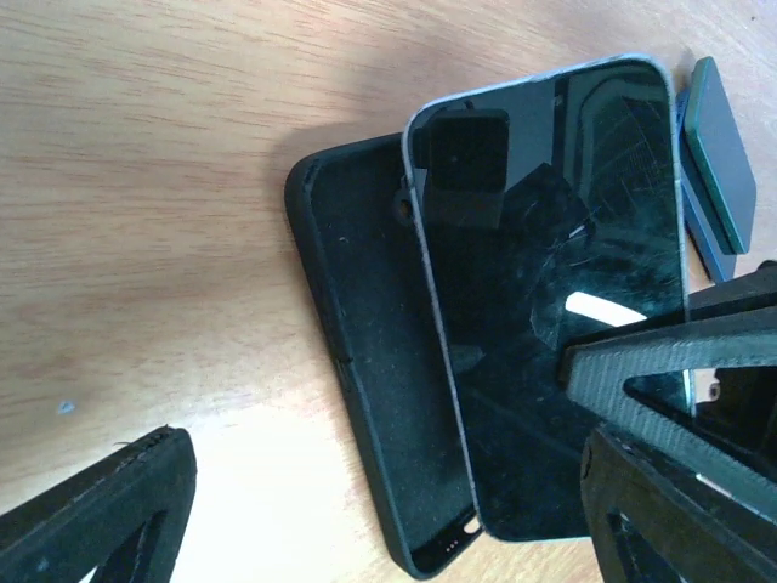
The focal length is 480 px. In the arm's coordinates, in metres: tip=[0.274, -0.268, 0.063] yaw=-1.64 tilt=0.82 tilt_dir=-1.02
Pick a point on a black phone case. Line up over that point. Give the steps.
Black phone case: at (349, 211)
Where the gripper would land: (264, 403)
Error right in the picture: about 0.025 m
Error up in the picture: about 0.057 m
Picture right, in the arm's axes = (cos(yaw), sin(yaw)) = (cos(-1.64), sin(-1.64)) = (-0.069, -0.998)
Picture up, in the arm's axes = (-sin(yaw), cos(yaw)) = (0.998, -0.069)
Move = error right * picture right + error up * picture up = 0.025 * (-0.069, -0.998) + 0.057 * (0.998, -0.069) = (0.055, -0.029) m
New position = tip + move = (0.274, -0.268) + (0.055, -0.029) = (0.329, -0.297) m
Distance to move = sqrt(0.055^2 + (-0.029)^2) = 0.062 m
Lined up to begin with (within 0.02 m)? 0.062 >= 0.02, so no
